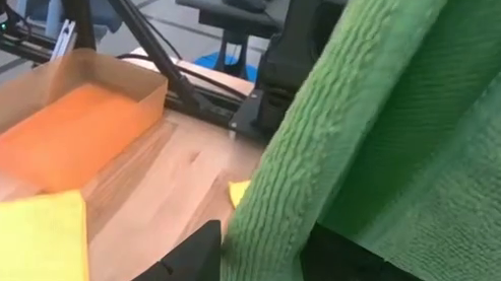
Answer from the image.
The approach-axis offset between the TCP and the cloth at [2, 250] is 0.210 meters.
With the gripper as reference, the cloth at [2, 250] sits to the left.
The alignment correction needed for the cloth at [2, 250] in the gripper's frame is 0.259 meters left and 0.146 meters down.
